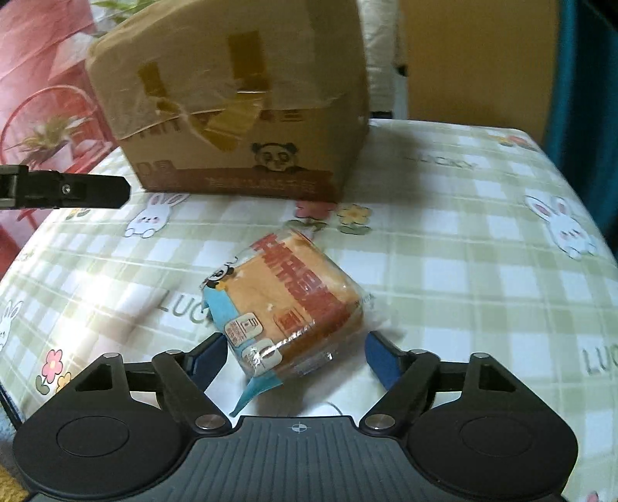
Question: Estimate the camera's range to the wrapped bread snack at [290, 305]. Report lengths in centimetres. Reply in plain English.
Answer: The depth at the wrapped bread snack at [290, 305] is 13.6 cm.

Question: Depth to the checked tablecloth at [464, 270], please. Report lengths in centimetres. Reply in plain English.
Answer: The depth of the checked tablecloth at [464, 270] is 20.9 cm.

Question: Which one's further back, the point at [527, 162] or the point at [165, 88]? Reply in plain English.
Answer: Out of the point at [527, 162] and the point at [165, 88], the one further from the camera is the point at [527, 162].

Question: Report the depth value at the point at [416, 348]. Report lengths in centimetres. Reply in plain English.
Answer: In camera coordinates, the point at [416, 348] has a depth of 17.9 cm.

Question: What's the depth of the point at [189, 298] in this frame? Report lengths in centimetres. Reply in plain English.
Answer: The point at [189, 298] lies at roughly 23.9 cm from the camera.

